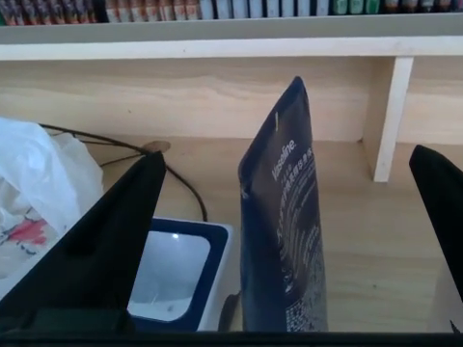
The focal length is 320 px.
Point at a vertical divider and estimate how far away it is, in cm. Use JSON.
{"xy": [393, 67], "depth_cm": 33.2}
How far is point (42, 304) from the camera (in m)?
0.06
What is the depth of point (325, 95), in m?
0.46
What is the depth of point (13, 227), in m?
0.37
